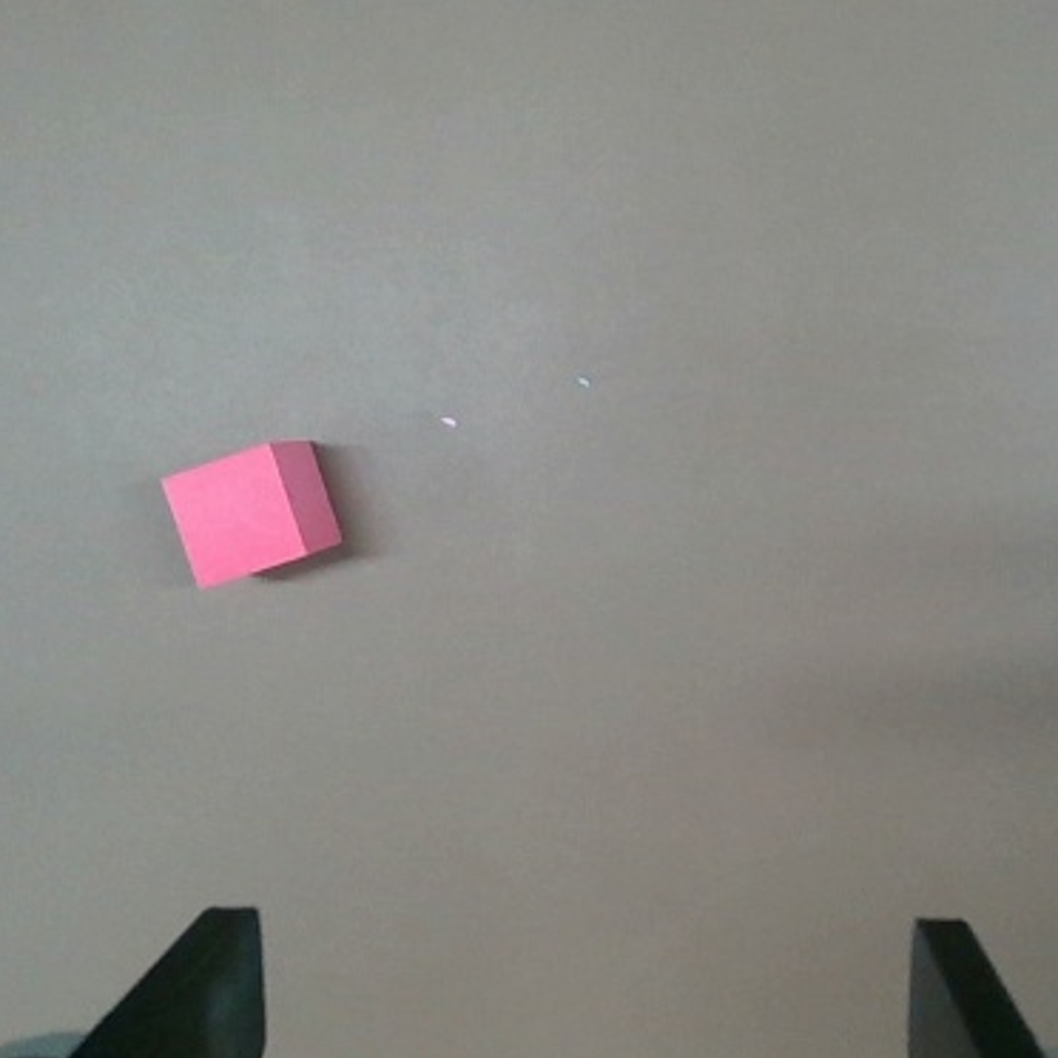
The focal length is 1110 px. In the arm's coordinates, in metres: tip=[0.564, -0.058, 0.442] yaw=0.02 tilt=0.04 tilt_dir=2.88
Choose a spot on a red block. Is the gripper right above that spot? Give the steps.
Red block: at (251, 507)
Going straight down, the gripper lands at: (669, 607)
Offset right in the picture ≈ -0.209 m
Offset up in the picture ≈ 0.060 m
Picture right, in the arm's axes = (cos(yaw), sin(yaw)) = (cos(0.02), sin(0.02)) = (1.000, 0.020)
Picture up, in the arm's axes = (-sin(yaw), cos(yaw)) = (-0.020, 1.000)
Move = offset right × picture right + offset up × picture up = -0.209 × (1.000, 0.020) + 0.060 × (-0.020, 1.000) = (-0.210, 0.056) m
New position = tip + move = (0.564, -0.058) + (-0.210, 0.056) = (0.354, -0.002) m
Distance to move = √((-0.210)² + 0.056²) = 0.217 m
Lined up (within 0.02 m)? 0.217 ≥ 0.02, so no
